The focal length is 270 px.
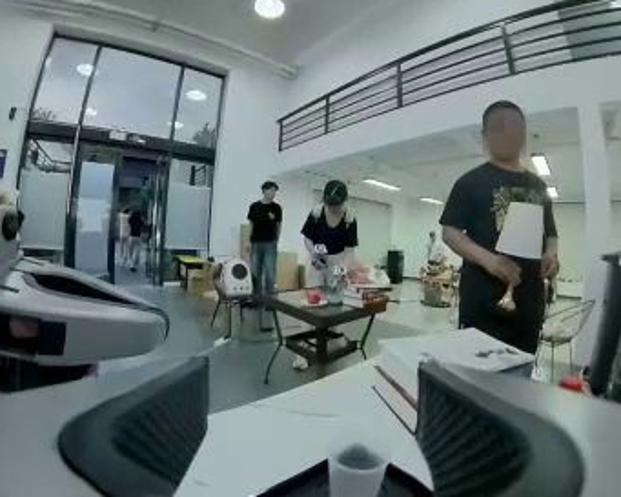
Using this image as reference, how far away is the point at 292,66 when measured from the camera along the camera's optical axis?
5350 millimetres

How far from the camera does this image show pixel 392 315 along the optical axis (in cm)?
430.9

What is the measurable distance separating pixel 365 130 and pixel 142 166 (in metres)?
4.07

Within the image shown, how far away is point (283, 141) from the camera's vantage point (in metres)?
5.62

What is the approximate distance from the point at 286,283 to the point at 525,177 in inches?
208.12

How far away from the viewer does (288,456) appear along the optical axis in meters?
0.35

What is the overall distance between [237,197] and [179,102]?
226.0 centimetres

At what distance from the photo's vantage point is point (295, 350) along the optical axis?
1.88 meters

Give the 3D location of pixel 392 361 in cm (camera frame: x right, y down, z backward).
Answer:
(17.5, 24.3, -55.4)

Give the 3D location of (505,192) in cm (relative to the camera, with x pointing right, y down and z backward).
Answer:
(83.2, -23.2, -100.8)

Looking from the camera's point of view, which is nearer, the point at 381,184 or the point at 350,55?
the point at 350,55

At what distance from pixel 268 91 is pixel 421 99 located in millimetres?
3713

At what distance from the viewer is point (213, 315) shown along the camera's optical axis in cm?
324.6

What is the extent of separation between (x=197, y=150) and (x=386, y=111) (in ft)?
12.05

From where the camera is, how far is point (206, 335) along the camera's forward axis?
9.379ft

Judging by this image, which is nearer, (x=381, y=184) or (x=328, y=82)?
(x=328, y=82)

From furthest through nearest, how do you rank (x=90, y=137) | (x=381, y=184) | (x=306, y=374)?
(x=381, y=184) → (x=90, y=137) → (x=306, y=374)

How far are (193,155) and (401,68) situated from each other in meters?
4.06

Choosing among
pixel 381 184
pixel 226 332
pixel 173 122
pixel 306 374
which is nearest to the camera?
pixel 306 374

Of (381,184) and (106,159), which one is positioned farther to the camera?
(381,184)

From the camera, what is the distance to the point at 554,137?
98.42 inches

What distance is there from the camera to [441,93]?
280.9 centimetres

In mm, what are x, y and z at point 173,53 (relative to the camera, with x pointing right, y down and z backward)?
(-2641, -3733, -4200)
